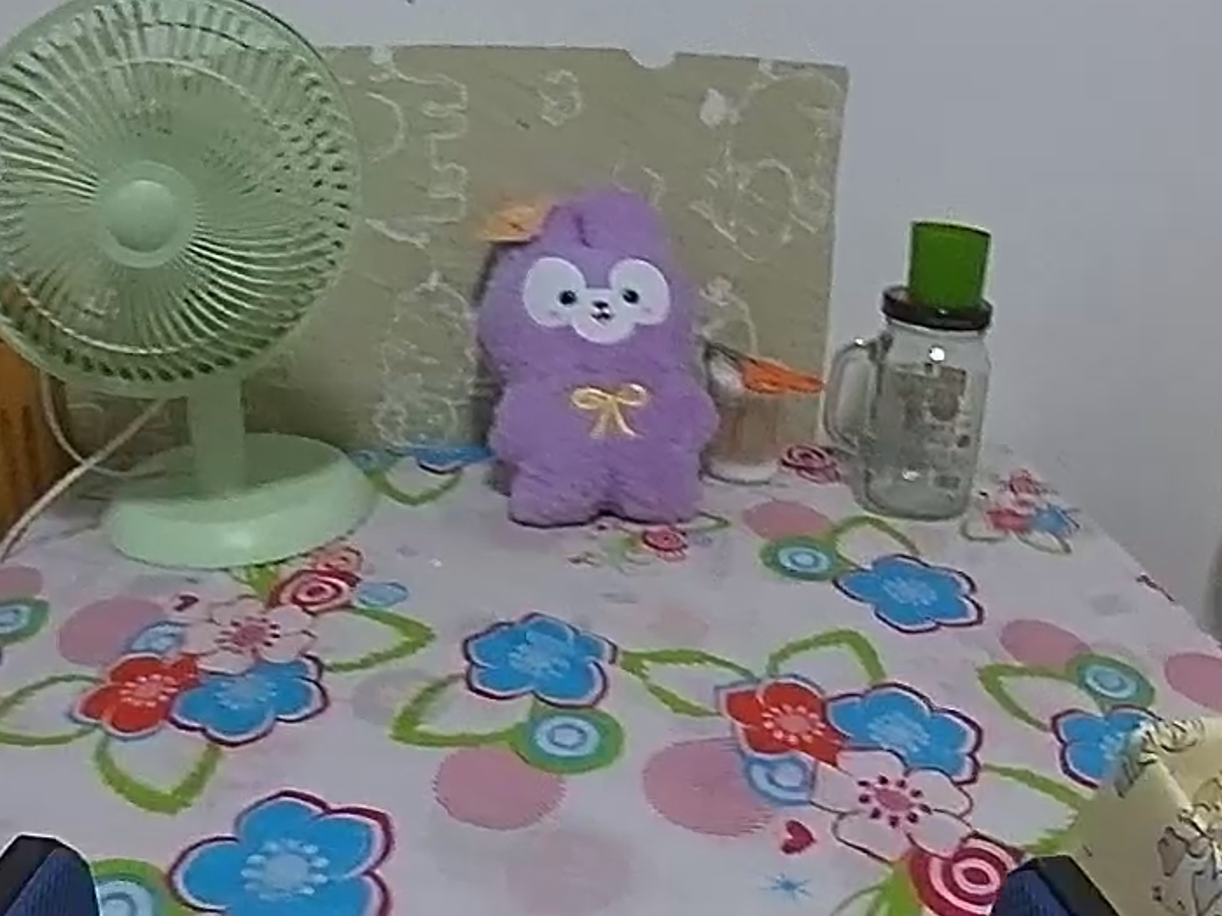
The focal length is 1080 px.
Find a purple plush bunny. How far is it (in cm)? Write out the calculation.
Pixel: (607, 411)
Edge pixels: (497, 370), (698, 350)
Size in the image = √((698 − 497)² + (370 − 350)²) = 202 px
True size ≈ 12.8 cm
Depth = focal length × true size / size in the image = 1080 × 12.8 / 202 = 68.4 cm
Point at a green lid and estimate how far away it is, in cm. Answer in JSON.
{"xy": [946, 277], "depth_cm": 61.9}
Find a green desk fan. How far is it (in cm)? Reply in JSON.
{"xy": [151, 182], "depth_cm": 46.5}
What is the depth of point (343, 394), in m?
0.76
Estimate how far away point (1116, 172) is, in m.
0.72
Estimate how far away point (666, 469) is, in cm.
65.3
